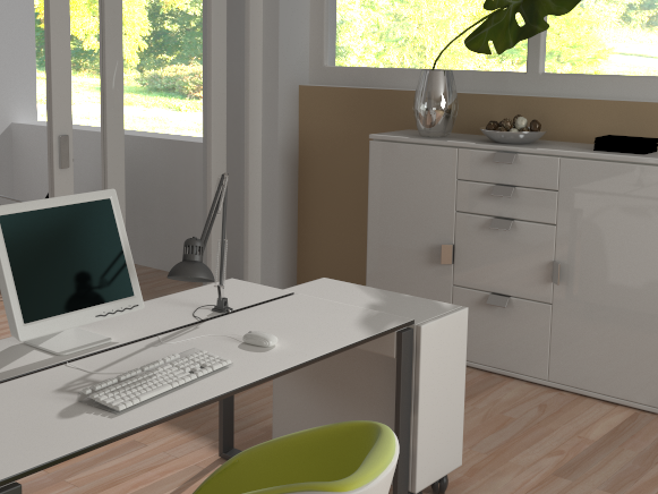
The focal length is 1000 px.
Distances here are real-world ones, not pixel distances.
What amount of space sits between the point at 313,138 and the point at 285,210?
45 centimetres

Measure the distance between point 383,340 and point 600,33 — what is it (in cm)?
229

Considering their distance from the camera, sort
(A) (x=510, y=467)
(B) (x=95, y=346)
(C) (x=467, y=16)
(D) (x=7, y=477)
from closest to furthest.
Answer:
(D) (x=7, y=477)
(B) (x=95, y=346)
(A) (x=510, y=467)
(C) (x=467, y=16)

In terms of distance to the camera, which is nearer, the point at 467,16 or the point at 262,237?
the point at 467,16

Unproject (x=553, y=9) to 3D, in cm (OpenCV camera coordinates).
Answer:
(100, -106, 451)

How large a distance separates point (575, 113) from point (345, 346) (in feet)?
7.67

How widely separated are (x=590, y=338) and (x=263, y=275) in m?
2.07

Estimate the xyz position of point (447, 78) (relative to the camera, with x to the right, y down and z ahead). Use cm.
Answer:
(58, -82, 491)

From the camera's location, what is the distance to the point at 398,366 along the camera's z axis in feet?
10.7

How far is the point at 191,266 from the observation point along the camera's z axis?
2.83 meters

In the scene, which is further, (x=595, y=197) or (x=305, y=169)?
(x=305, y=169)

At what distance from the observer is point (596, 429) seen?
4266mm

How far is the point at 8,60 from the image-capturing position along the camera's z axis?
7425mm

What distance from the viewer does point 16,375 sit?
8.66 ft

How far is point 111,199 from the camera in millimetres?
3032

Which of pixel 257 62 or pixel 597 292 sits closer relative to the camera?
pixel 597 292

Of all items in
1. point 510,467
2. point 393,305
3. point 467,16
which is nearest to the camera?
point 393,305

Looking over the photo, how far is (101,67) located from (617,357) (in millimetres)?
2706

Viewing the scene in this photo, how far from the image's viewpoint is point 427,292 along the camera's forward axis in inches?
198

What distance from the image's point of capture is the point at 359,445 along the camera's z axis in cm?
214

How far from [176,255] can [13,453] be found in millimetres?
3174

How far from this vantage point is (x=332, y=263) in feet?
19.2

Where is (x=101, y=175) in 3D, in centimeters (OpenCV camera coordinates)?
(-112, -35, 480)
